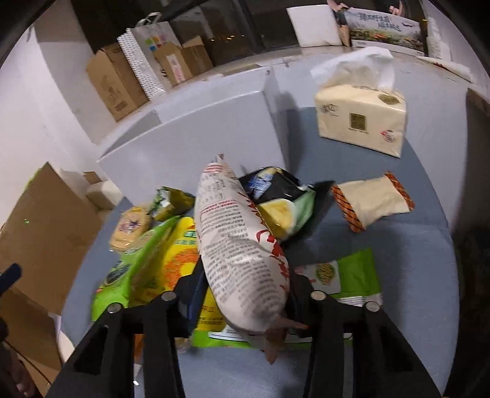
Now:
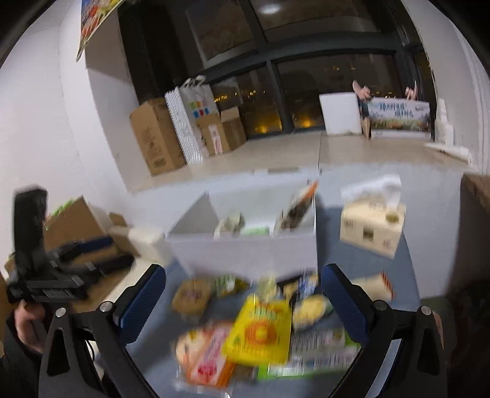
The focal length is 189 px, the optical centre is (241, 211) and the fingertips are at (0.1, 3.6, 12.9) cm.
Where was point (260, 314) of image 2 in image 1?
[191, 239]
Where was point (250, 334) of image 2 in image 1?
[173, 273]
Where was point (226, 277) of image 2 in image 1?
[160, 193]
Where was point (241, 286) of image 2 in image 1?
[185, 203]
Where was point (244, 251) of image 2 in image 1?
[179, 143]
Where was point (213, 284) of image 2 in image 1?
[151, 207]
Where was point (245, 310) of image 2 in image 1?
[172, 236]
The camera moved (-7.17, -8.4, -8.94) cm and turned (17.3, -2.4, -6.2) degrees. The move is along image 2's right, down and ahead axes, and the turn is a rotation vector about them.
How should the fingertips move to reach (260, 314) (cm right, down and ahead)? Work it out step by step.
Same point in image 1: (191, 239)
Lens distortion: noticeable, but triangulation still works here
With the camera's turn undone = (191, 239) rotated by (-17.3, 2.4, 6.2) degrees = (189, 295)
Parallax in x = 189 − 260 = -71 px
Pixels from centre = 189 − 241 = -52 px
Depth = (focal length × move right − pixels from centre × move ahead) / parallax = (189 × (-7.17) − (-52) × (-8.94)) / (-71) = (-1355.13 − 464.88) / (-71) = -1820.01 / (-71) = 25.6 cm
Right of the camera ≈ 3.0 cm
Down from the camera ≈ 15.5 cm
Offset = (right, down, depth) − fingertips = (3.0, 15.5, 25.6) − (0.1, 3.6, 12.9) = (2.9, 11.9, 12.7) cm
Between the fingers? no
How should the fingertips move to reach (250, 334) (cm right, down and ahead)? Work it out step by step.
Same point in image 1: (173, 273)
Lens distortion: too large to triangulate
Depth ≈ 22.3 cm
Right of the camera ≈ 1.4 cm
Down from the camera ≈ 17.1 cm
Offset = (right, down, depth) − fingertips = (1.4, 17.1, 22.3) − (0.1, 3.6, 12.9) = (1.3, 13.5, 9.4) cm
Between the fingers? no
